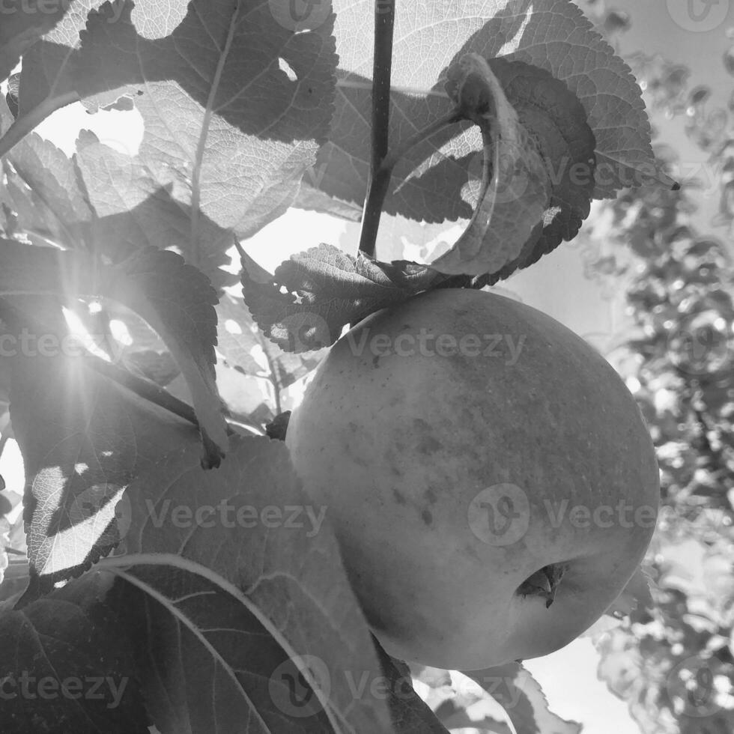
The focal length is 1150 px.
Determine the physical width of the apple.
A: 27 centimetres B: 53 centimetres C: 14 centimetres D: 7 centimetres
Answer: D
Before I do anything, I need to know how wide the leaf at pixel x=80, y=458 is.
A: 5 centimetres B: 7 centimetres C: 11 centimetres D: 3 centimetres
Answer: A
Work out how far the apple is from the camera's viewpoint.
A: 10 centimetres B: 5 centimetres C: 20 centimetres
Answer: C
